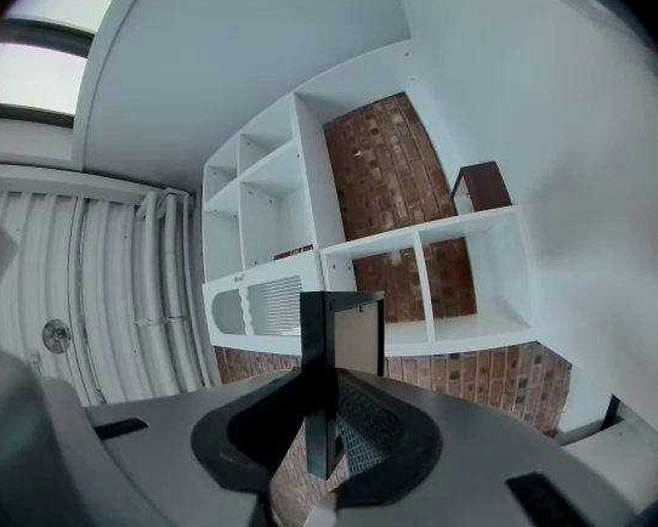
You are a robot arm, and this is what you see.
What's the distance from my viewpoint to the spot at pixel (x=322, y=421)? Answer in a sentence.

The spot at pixel (x=322, y=421) is at a depth of 3.5 inches.

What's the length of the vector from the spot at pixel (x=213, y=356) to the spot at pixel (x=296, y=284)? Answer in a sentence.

The vector from the spot at pixel (x=213, y=356) to the spot at pixel (x=296, y=284) has a length of 51.5 inches.

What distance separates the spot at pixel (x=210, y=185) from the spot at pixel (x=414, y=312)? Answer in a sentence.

The direct distance between the spot at pixel (x=210, y=185) and the spot at pixel (x=414, y=312) works out to 46.0 inches.

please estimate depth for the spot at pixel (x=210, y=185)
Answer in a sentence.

The distance from the camera to the spot at pixel (x=210, y=185) is 33.7 inches.

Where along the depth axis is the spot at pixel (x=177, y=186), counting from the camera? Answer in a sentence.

From where the picture was taken, the spot at pixel (x=177, y=186) is about 50.1 inches away.

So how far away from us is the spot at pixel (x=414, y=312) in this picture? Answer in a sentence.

From the viewpoint of this photo, the spot at pixel (x=414, y=312) is 25.8 inches away.

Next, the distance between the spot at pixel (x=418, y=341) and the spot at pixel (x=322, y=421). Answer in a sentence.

The real-world distance between the spot at pixel (x=418, y=341) and the spot at pixel (x=322, y=421) is approximately 14.8 inches.

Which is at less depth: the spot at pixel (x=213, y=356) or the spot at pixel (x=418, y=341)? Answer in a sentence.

Depth-wise, of the spot at pixel (x=213, y=356) and the spot at pixel (x=418, y=341), the nearer is the spot at pixel (x=418, y=341).

